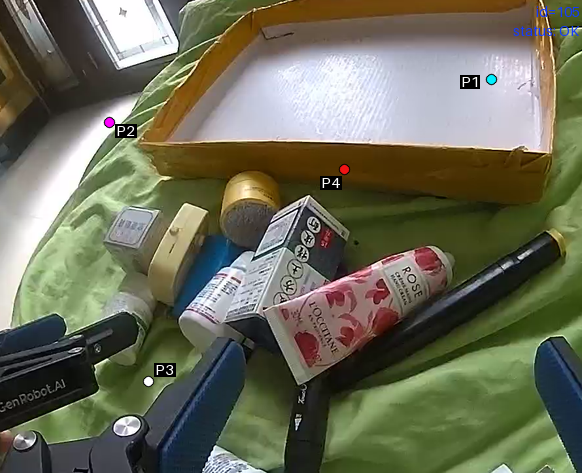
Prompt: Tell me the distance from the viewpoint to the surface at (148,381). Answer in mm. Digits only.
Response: 233

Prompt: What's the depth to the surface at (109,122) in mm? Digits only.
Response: 1785

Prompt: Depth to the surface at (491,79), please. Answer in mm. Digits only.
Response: 268

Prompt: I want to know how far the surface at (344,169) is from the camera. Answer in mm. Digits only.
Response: 239

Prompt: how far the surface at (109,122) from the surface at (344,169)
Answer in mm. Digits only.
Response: 1882

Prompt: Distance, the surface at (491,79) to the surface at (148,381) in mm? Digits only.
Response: 327

